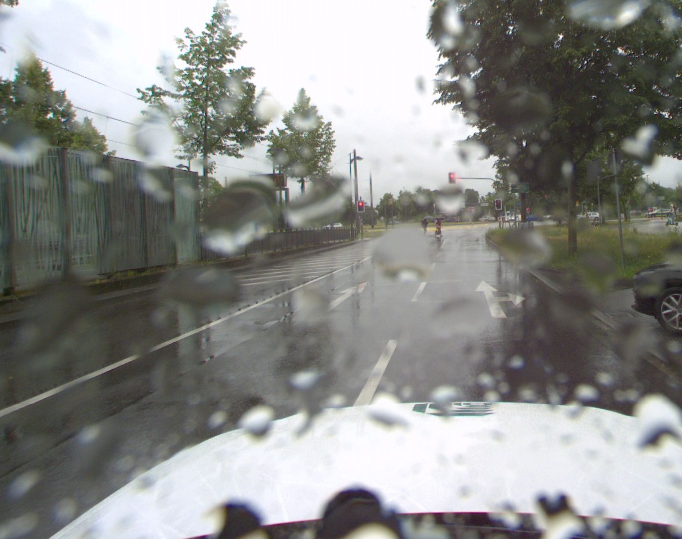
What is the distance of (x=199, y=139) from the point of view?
17123mm

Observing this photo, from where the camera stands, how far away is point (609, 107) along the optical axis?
507 inches

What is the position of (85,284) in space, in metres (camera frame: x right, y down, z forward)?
(-4.91, 0.22, 11.08)

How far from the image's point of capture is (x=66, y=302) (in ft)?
34.3

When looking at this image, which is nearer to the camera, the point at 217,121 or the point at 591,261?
the point at 591,261

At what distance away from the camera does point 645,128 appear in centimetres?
1226

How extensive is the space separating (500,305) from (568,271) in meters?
4.89

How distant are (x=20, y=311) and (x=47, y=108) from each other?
37572 mm

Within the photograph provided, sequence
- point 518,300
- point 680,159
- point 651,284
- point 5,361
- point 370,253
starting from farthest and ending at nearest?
point 370,253 > point 680,159 > point 5,361 > point 518,300 > point 651,284

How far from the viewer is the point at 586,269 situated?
1128 cm

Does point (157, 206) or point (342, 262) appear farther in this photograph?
point (342, 262)

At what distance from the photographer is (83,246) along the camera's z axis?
11416mm

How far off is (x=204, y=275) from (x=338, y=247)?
1461 centimetres

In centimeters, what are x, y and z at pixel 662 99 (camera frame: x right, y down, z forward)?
(857, -445, 1112)

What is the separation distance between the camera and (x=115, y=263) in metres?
12.1

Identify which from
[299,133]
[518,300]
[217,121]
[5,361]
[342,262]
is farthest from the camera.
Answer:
[299,133]

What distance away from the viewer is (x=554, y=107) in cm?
1285

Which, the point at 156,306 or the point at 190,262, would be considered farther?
the point at 190,262

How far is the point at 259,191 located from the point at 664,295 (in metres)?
20.0

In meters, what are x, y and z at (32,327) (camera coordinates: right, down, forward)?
(-4.72, 0.84, 9.07)

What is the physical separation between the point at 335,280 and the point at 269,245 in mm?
20990

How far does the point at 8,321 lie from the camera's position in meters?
8.85

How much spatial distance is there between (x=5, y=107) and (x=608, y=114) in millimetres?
41907
